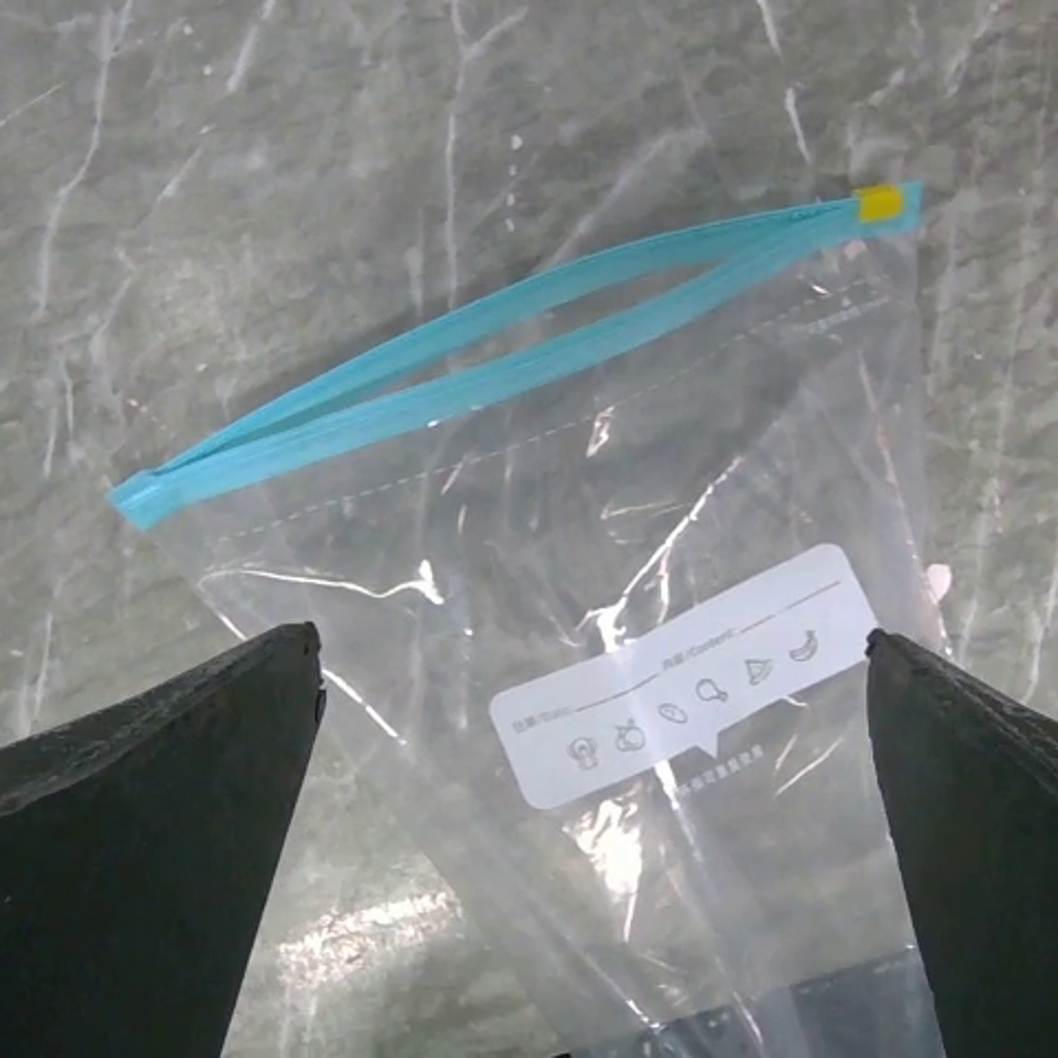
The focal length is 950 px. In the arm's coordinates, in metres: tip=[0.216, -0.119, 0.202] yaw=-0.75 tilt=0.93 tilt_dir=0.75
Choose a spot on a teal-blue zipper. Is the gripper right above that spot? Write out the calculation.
Teal-blue zipper: pixel (322, 419)
Spot straight below the gripper: (564, 603)
Error right in the image ~ -0.069 m
Error up in the image ~ 0.053 m
Image right, in the arm's axes = (cos(yaw), sin(yaw)) = (cos(-0.75), sin(-0.75)) = (0.732, -0.682)
Image up, in the arm's axes = (-sin(yaw), cos(yaw)) = (0.682, 0.732)
Move = error right * image right + error up * image up = -0.069 * (0.732, -0.682) + 0.053 * (0.682, 0.732) = (-0.014, 0.086) m
Target = tip + move = (0.216, -0.119) + (-0.014, 0.086) = (0.202, -0.033) m
Length of the move = sqrt((-0.014)**2 + 0.086**2) = 0.087 m
Lined up (within 0.02 m)? 0.087 >= 0.02, so no
